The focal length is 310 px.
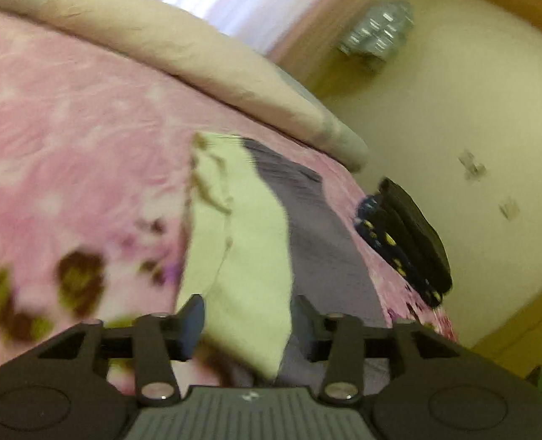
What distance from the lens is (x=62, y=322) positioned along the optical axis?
15.5 cm

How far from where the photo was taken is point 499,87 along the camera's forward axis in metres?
1.399

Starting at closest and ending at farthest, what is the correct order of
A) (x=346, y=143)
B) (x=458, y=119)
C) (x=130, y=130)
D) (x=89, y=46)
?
(x=130, y=130)
(x=89, y=46)
(x=346, y=143)
(x=458, y=119)

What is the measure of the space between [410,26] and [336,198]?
1792mm

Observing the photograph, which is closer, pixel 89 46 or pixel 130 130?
pixel 130 130

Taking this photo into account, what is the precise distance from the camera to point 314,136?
96.1 centimetres

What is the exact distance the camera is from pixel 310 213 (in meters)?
0.446

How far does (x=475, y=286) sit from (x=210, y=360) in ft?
5.375

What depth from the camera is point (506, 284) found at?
1254 mm

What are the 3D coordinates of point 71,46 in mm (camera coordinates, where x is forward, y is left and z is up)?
(427, 360, 324)

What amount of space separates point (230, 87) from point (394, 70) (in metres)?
1.721

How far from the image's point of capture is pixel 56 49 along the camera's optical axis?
1.276 feet

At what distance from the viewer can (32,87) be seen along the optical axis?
0.941 feet

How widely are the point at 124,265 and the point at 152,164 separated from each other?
0.168m

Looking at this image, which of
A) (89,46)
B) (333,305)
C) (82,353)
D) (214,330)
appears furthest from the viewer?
(89,46)

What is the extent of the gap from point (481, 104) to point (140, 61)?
72.03 inches

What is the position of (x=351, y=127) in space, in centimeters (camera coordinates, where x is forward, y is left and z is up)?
(210.8, -57.3, 65.2)

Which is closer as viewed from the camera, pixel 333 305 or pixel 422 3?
pixel 333 305

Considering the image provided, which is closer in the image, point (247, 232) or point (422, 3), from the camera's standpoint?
point (247, 232)

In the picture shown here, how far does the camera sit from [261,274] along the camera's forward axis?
0.281 metres

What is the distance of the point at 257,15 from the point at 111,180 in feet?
5.980

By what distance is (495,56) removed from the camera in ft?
4.638

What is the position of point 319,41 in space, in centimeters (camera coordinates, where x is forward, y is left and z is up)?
(186.3, -34.2, 120.1)
